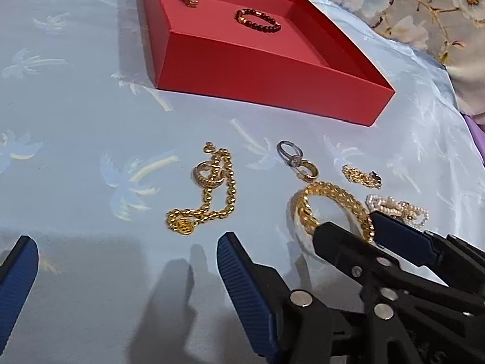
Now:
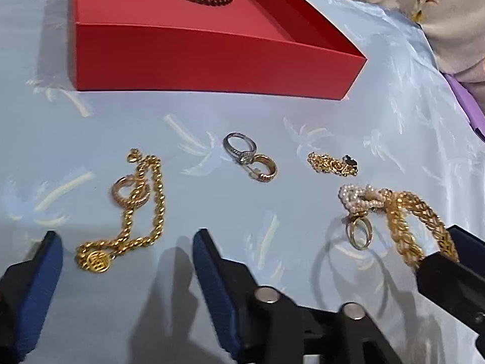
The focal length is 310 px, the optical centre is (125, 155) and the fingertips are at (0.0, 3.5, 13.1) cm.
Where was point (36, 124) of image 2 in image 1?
[124, 111]
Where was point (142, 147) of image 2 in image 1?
[215, 142]
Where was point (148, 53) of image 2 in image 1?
[222, 65]
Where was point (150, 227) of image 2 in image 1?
[224, 204]
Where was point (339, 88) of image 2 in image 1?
[369, 115]
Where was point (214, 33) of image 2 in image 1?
[272, 54]
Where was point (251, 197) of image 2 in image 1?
[299, 192]
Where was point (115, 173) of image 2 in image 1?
[195, 159]
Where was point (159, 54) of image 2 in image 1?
[231, 67]
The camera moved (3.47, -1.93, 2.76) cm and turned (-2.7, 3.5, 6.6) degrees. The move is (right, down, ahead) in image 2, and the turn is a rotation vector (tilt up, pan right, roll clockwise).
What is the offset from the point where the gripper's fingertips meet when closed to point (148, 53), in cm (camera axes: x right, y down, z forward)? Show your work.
Match in image 1: (222, 65)
Lens distortion: too large to triangulate
Estimated depth: about 17.9 cm
Right of the camera: about 1.4 cm
Down from the camera: about -6.1 cm
Offset = (right, down, depth) - fingertips = (1.4, -6.1, 17.9) - (0.0, 3.5, 13.1) = (1.4, -9.6, 4.8) cm
Between the fingers? no
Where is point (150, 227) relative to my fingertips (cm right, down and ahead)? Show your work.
Match in image 1: (224, 204)
Lens distortion: too large to triangulate
Estimated depth: about 13.7 cm
Right of the camera = (x - centre x) * depth / focal length = (150 - 125) * 13.7 / 310 = 1.1 cm
Down from the camera = (y - centre y) * depth / focal length = (227 - 155) * 13.7 / 310 = 3.2 cm
Offset = (right, down, depth) - fingertips = (1.1, 3.2, 13.7) - (0.0, 3.5, 13.1) = (1.1, -0.3, 0.6) cm
Between the fingers? maybe
